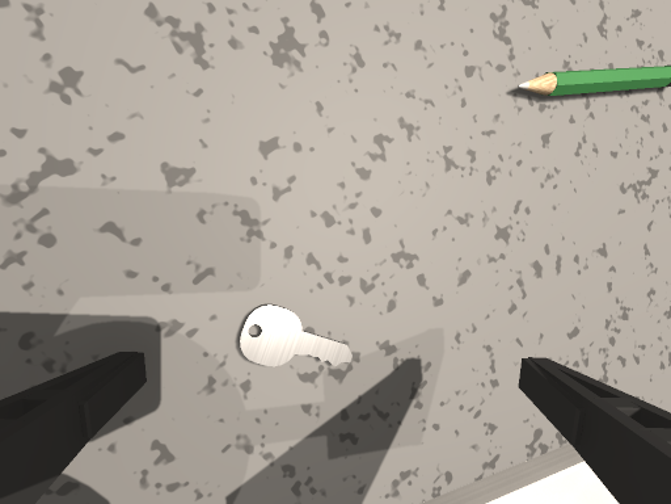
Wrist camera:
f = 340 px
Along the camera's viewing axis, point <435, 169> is 0.13 m out.
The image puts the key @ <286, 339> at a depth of 0.11 m.
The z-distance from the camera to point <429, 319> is 0.13 m.
